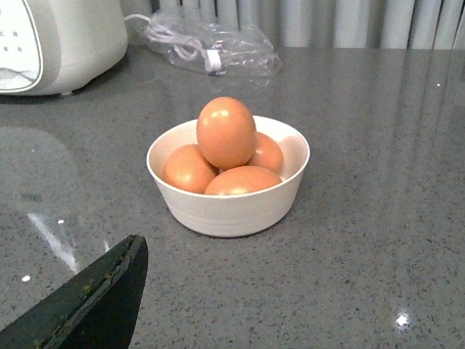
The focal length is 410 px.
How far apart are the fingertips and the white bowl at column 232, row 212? I'd put it at 16.2 centimeters.
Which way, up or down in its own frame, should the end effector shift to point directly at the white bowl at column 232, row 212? The gripper should go down.
